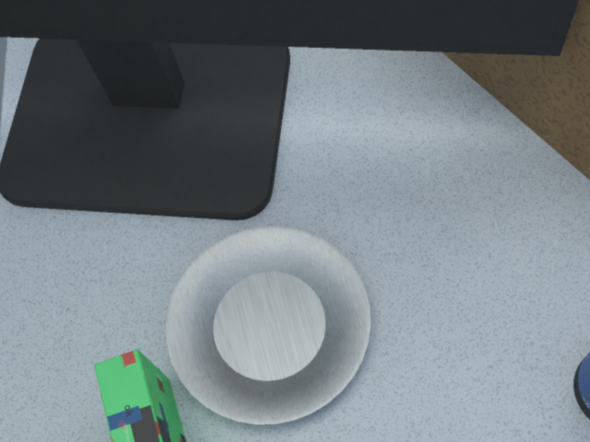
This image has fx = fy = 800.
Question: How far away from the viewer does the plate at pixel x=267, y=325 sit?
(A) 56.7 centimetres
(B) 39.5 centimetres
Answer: (A)

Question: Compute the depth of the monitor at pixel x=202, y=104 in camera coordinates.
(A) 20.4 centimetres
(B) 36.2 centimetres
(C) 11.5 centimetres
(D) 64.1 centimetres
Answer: (D)

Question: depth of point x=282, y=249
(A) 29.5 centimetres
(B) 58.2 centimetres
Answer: (B)

